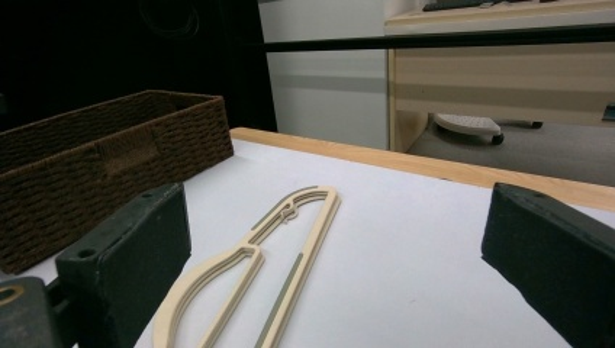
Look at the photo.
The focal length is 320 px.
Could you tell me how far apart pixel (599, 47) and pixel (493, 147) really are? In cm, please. About 75.0 centimetres.
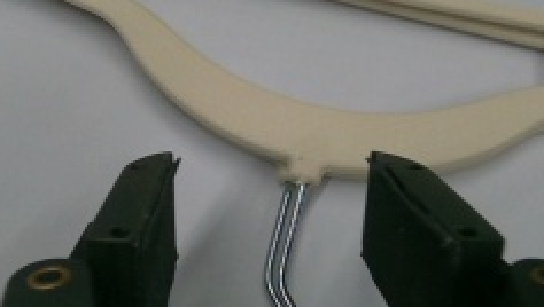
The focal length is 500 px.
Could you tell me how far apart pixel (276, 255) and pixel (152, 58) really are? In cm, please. About 7.0 centimetres.
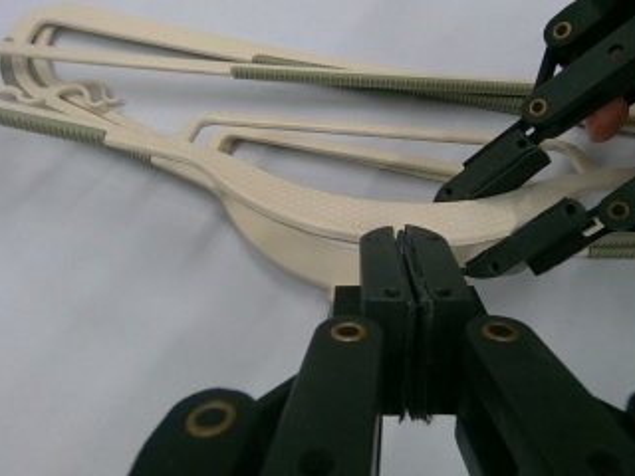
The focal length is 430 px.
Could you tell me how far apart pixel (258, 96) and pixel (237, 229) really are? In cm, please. About 7.9 centimetres.
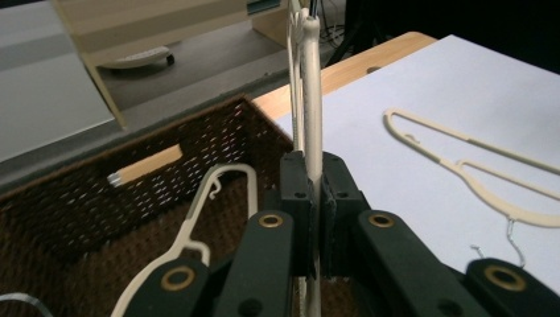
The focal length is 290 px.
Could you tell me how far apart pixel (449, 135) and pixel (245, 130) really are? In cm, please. About 33.4 centimetres.
